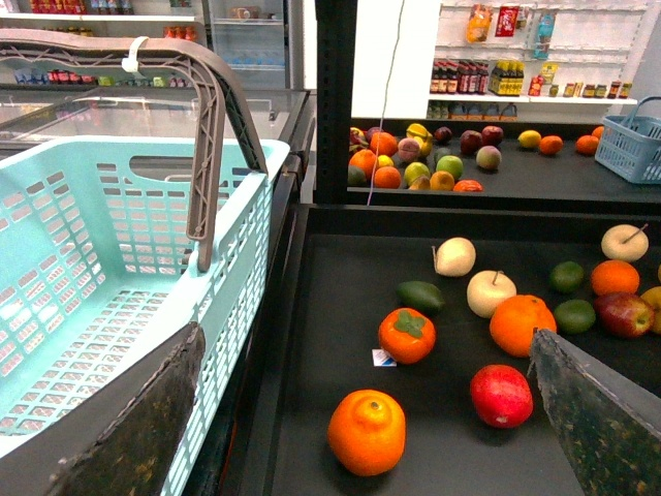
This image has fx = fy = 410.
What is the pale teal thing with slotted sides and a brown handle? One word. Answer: Basket
Find the distance between pixel (91,368) and the camera. Answer: about 41.6 cm
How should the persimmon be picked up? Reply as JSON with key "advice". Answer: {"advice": "Grip it gently around its sides, avoiding the leafy top, and lift slowly so it doesn't bruise."}
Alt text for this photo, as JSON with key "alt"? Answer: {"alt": "A pale teal shopping basket beside a dark counter scattered with fruit, with stocked store shelves behind."}
